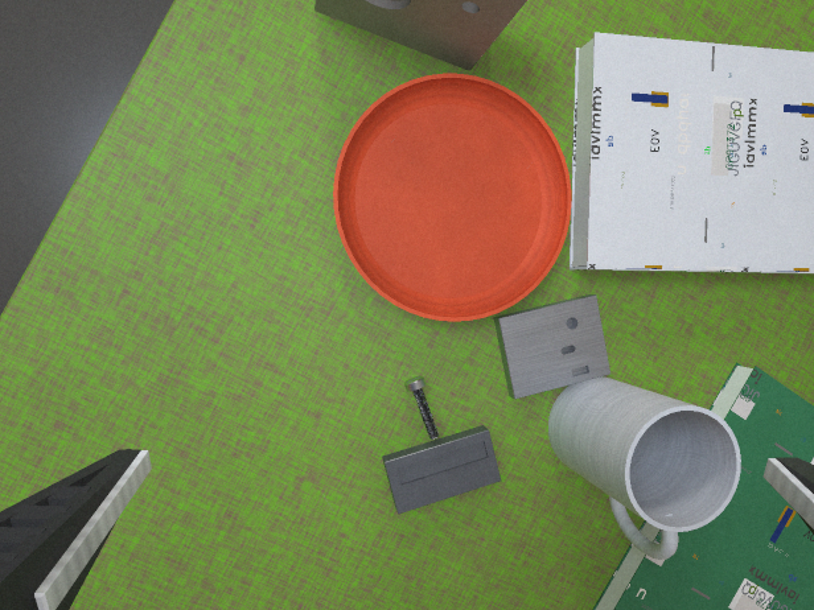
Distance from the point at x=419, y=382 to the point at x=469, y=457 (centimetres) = 7.0
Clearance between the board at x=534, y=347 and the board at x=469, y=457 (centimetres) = 3.0
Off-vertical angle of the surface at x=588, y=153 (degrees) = 1
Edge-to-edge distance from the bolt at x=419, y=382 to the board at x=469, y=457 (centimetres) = 0.4
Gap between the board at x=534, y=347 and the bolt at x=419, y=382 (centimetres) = 6.2
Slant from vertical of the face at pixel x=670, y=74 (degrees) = 90
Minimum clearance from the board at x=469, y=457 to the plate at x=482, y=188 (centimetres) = 8.4
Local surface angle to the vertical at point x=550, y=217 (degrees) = 52
